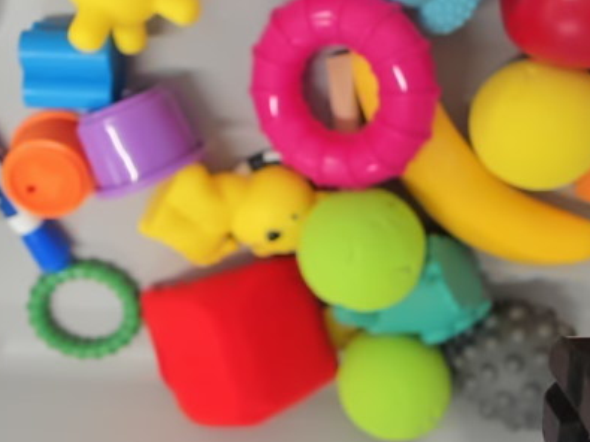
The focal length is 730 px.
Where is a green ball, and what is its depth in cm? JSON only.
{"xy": [395, 387], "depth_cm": 38.6}
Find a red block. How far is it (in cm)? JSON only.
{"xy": [241, 336], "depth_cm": 38.6}
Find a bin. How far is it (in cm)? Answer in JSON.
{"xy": [91, 423], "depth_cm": 41.8}
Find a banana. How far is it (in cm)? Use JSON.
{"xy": [495, 214], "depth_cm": 36.3}
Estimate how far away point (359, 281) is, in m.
0.337
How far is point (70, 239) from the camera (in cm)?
42.0
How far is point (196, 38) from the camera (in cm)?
37.4
